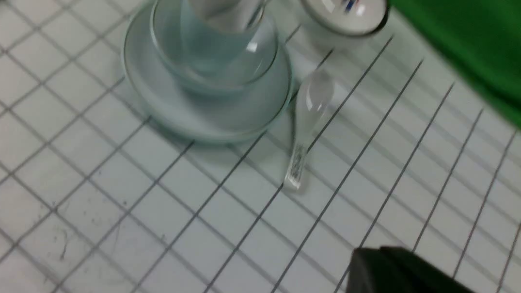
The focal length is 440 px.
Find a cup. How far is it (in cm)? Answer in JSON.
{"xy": [213, 41], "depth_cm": 39.3}
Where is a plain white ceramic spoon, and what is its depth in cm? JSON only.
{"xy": [315, 93], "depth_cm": 47.1}
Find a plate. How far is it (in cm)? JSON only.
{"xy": [212, 119], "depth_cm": 44.0}
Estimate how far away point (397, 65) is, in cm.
55.0
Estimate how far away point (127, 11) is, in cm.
47.7
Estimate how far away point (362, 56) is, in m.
0.540
